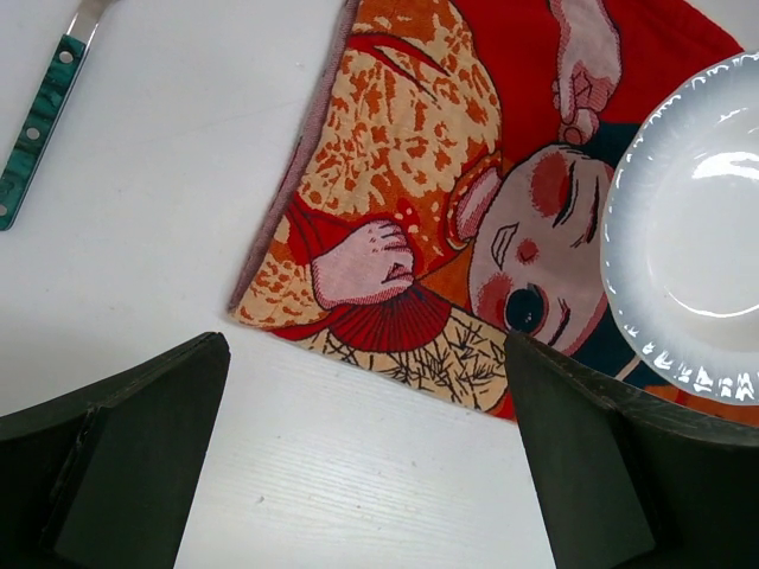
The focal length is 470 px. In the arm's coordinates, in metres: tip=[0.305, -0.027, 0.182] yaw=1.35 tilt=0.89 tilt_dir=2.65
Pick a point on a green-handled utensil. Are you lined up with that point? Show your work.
Green-handled utensil: at (36, 117)
Where the gripper would land, going straight down: (296, 307)
Offset right in the picture ≈ -0.141 m
Offset up in the picture ≈ 0.110 m
Picture right, in the arm's axes = (cos(yaw), sin(yaw)) = (cos(1.35), sin(1.35)) = (0.219, 0.976)
Picture up, in the arm's axes = (-sin(yaw), cos(yaw)) = (-0.976, 0.219)
Move = offset right * picture right + offset up * picture up = -0.141 * (0.219, 0.976) + 0.110 * (-0.976, 0.219) = (-0.138, -0.114) m
Goal = tip + move = (0.305, -0.027) + (-0.138, -0.114) = (0.167, -0.141) m
Distance to move = sqrt((-0.138)^2 + (-0.114)^2) = 0.179 m
Lined up (within 0.02 m)? 0.179 >= 0.02, so no
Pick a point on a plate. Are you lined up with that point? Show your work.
Plate: at (700, 238)
Where the gripper would land, going straight down: (296, 307)
Offset right in the picture ≈ 0.249 m
Offset up in the picture ≈ 0.043 m
Picture right, in the arm's axes = (cos(yaw), sin(yaw)) = (cos(1.35), sin(1.35)) = (0.219, 0.976)
Picture up, in the arm's axes = (-sin(yaw), cos(yaw)) = (-0.976, 0.219)
Move = offset right * picture right + offset up * picture up = 0.249 * (0.219, 0.976) + 0.043 * (-0.976, 0.219) = (0.013, 0.252) m
Goal = tip + move = (0.305, -0.027) + (0.013, 0.252) = (0.318, 0.225) m
Distance to move = sqrt(0.013^2 + 0.252^2) = 0.252 m
Lined up (within 0.02 m)? 0.252 >= 0.02, so no
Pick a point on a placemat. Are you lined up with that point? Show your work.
Placemat: at (403, 178)
Where the gripper would land, going straight down: (296, 307)
Offset right in the picture ≈ 0.073 m
Offset up in the picture ≈ 0.086 m
Picture right, in the arm's axes = (cos(yaw), sin(yaw)) = (cos(1.35), sin(1.35)) = (0.219, 0.976)
Picture up, in the arm's axes = (-sin(yaw), cos(yaw)) = (-0.976, 0.219)
Move = offset right * picture right + offset up * picture up = 0.073 * (0.219, 0.976) + 0.086 * (-0.976, 0.219) = (-0.068, 0.090) m
Goal = tip + move = (0.305, -0.027) + (-0.068, 0.090) = (0.237, 0.063) m
Distance to move = sqrt((-0.068)^2 + 0.090^2) = 0.113 m
Lined up (within 0.02 m)? 0.113 >= 0.02, so no
